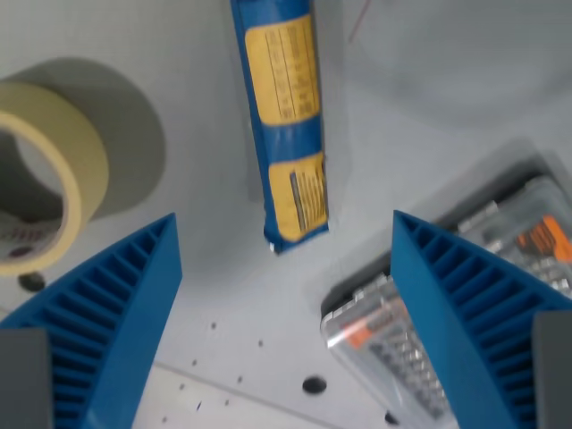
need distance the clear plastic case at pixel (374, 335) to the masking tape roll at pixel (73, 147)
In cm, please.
Around 21.7 centimeters.
